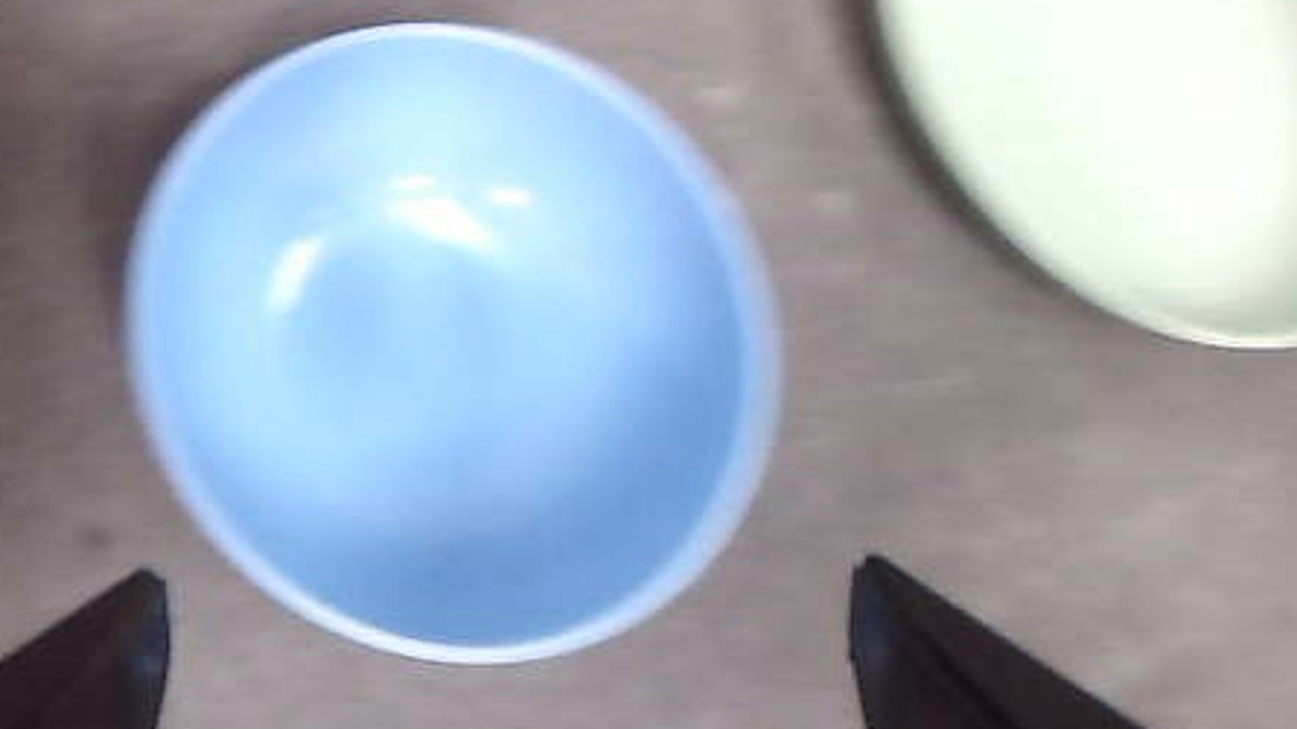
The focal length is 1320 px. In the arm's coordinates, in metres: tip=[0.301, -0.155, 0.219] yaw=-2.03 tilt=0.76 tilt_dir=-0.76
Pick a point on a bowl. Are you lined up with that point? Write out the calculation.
Bowl: at (456, 342)
Where the gripper would land if it went straight down: (291, 712)
Offset right in the image ~ 0.032 m
Offset up in the image ~ 0.084 m
Image right, in the arm's axes = (cos(yaw), sin(yaw)) = (cos(-2.03), sin(-2.03)) = (-0.443, -0.896)
Image up, in the arm's axes = (-sin(yaw), cos(yaw)) = (0.896, -0.443)
Move = offset right * image right + offset up * image up = 0.032 * (-0.443, -0.896) + 0.084 * (0.896, -0.443) = (0.061, -0.066) m
Goal = tip + move = (0.301, -0.155) + (0.061, -0.066) = (0.362, -0.221) m
Distance to move = sqrt(0.061**2 + (-0.066)**2) = 0.090 m
Lined up (within 0.02 m)? 0.090 >= 0.02, so no
